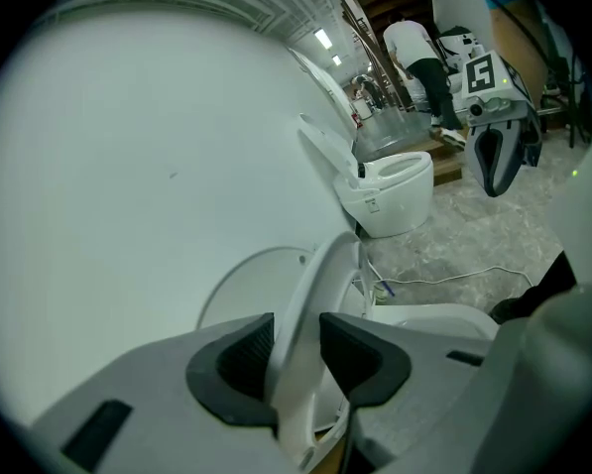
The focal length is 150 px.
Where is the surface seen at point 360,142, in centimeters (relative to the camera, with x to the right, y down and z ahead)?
(123.7, -183.6, 250.5)

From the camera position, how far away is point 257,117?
2.057 ft

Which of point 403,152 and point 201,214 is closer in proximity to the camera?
point 201,214

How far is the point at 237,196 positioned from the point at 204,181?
0.376 feet

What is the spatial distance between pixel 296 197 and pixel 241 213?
12.16 inches

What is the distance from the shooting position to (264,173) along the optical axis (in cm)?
58.6

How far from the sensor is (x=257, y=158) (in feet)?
1.883

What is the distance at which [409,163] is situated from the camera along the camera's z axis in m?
0.806

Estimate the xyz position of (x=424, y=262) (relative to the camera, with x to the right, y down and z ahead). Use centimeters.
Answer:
(76.2, 14.5, 72.0)

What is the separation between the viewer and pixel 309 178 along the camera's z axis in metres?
0.836

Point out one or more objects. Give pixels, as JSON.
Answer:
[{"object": "toilet seat", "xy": [324, 277]}]

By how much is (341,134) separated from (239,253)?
6.707 feet

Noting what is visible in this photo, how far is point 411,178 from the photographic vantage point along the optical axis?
2.273 ft

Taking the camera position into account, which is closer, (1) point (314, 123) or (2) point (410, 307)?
(2) point (410, 307)

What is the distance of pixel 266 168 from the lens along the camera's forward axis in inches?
23.63

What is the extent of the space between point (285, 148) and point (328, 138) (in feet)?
1.387

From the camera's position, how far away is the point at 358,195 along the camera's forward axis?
34.11 inches
